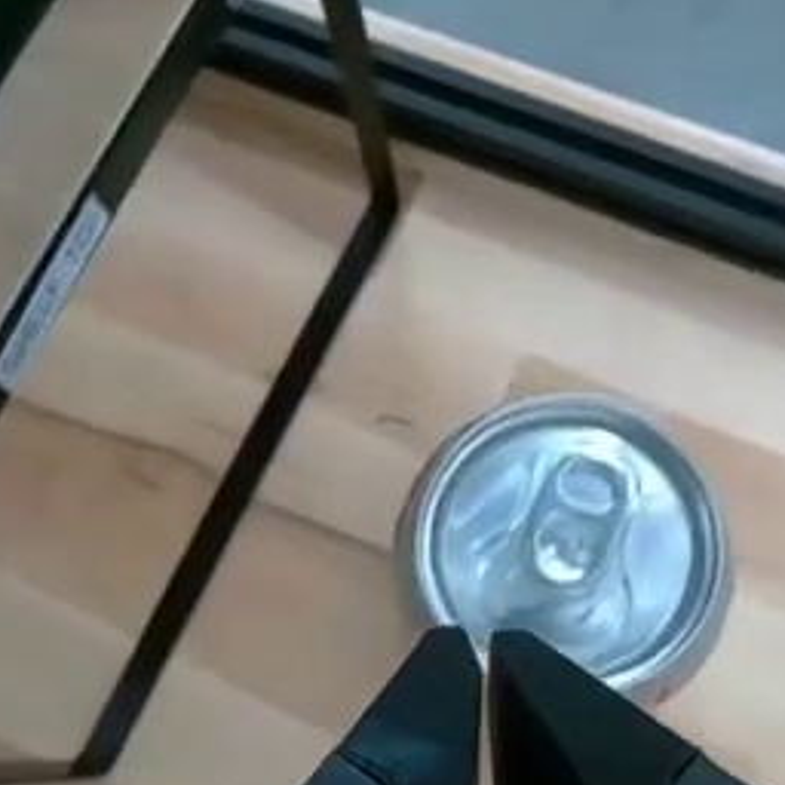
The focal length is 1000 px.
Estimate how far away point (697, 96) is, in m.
1.264
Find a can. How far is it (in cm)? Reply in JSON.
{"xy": [565, 544], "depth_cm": 17.6}
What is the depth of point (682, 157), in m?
0.303
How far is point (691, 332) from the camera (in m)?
0.309
